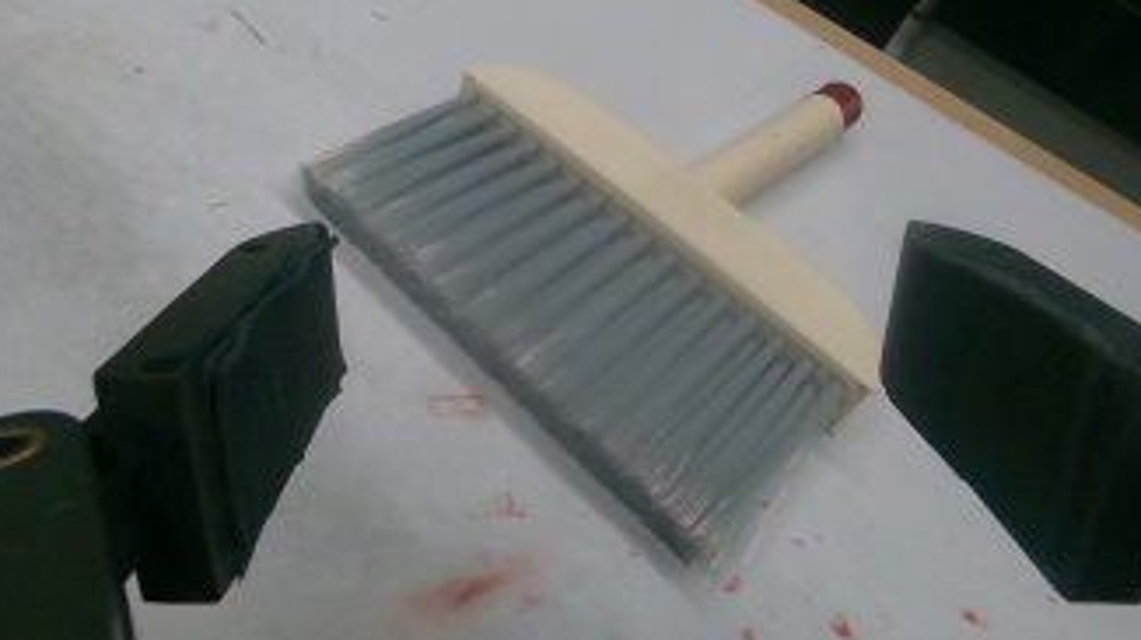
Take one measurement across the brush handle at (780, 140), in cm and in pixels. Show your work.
Real size ~ 2.2 cm
Opposite edges: (767, 119), (797, 166)
Size in pixels = sqrt((797 - 767)**2 + (166 - 119)**2) = 56 px
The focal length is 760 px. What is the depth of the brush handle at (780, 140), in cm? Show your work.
Depth = focal length * real size / size in pixels = 760 * 2.2 / 56 = 29.9 cm
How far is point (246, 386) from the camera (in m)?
0.073
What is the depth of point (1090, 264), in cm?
34.6
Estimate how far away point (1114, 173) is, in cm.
147.4
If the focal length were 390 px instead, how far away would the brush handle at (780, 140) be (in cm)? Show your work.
Depth = focal length * real size / size in pixels = 390 * 2.2 / 56 = 15.3 cm
